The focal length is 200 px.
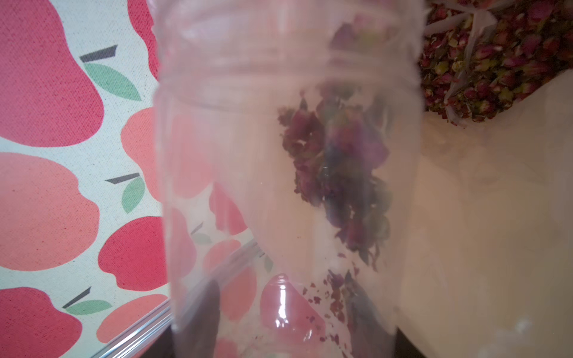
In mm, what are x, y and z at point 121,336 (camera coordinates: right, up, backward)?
(-356, -332, -442)

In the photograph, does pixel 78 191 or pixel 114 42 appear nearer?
pixel 114 42

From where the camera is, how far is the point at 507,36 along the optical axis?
0.169 meters

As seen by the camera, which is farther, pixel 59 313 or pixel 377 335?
pixel 59 313

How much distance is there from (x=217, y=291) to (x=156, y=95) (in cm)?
31.6

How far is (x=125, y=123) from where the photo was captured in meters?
0.317

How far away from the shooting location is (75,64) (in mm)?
261

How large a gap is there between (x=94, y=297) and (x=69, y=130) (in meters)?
0.301

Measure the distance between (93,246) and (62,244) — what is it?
0.126 feet

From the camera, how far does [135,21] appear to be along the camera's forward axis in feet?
0.917

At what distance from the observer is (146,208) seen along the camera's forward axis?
385 millimetres

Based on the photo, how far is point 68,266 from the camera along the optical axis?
33.8cm

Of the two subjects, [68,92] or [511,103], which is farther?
[68,92]

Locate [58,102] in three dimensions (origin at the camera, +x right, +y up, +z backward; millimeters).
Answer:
(-297, 91, -265)

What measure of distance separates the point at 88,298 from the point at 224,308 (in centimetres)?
26.9

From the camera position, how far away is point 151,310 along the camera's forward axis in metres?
0.472

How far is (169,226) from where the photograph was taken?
37.0 cm
